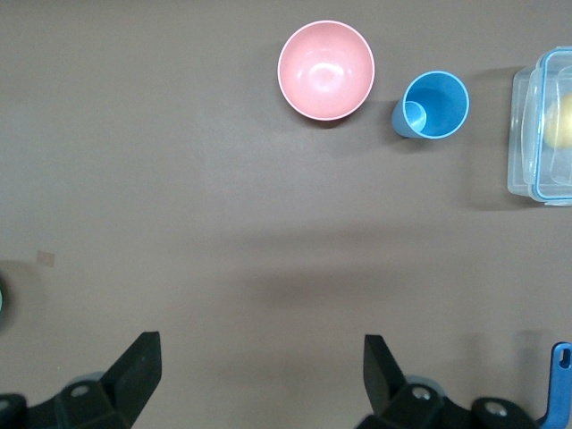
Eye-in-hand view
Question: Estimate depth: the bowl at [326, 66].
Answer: 20.5 inches.

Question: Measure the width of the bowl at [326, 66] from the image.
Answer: 5.4 inches.

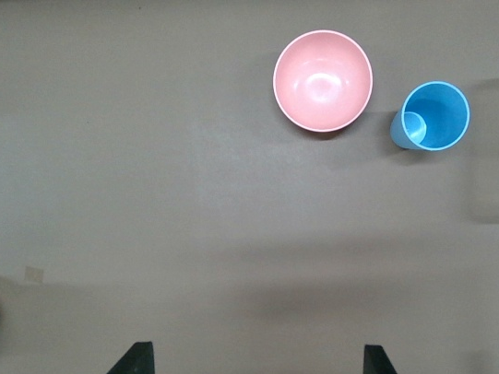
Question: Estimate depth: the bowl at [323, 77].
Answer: 20.6 inches.

